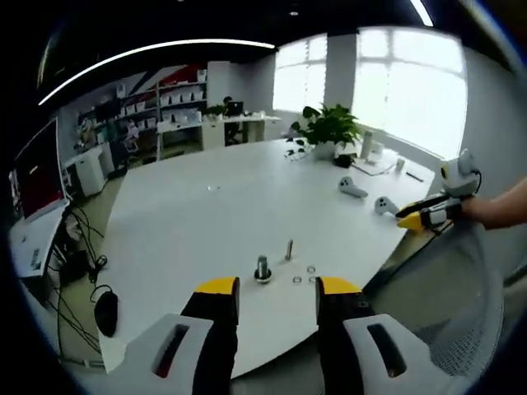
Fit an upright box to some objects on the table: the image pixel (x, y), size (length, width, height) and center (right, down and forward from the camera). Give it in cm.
- metal bolt: [263, 271]; [2.0, 1.7, 6.9]; [-0.1, 14.5, 32.2] cm

